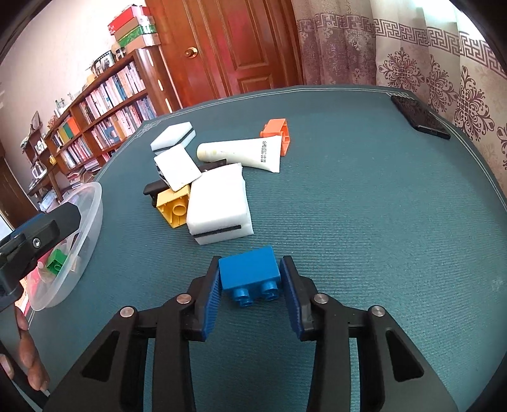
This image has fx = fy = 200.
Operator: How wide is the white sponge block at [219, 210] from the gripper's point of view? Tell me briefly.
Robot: Best guess: 4.7 cm.
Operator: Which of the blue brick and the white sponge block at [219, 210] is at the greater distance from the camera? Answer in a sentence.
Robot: I'd go with the white sponge block.
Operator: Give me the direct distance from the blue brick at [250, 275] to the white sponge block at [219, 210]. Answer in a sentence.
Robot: It's about 5.6 cm.
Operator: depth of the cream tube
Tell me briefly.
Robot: Depth: 18.8 cm.
